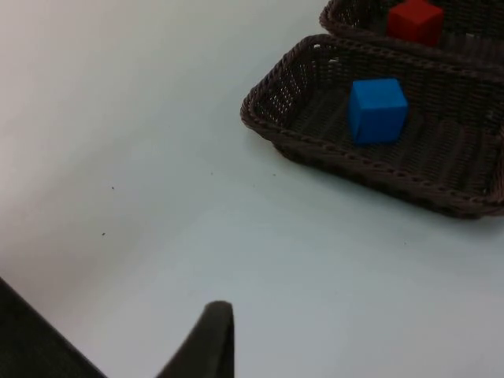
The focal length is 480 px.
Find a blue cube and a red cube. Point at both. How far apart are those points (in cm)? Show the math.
Blue cube: pixel (379, 104), depth ≈ 51.1 cm
Red cube: pixel (415, 21), depth ≈ 60.6 cm
Offset in the image plane ≈ 14.1 cm
Depth offset = 60.6 - 51.1 = 9.5 cm
Distance = sqrt(offset in the image plane^2 + depth offset^2) = sqrt(14.1^2 + 9.5^2) = 17.0 cm
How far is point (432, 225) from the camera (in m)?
0.48
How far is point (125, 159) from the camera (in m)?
0.58
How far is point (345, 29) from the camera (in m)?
0.60
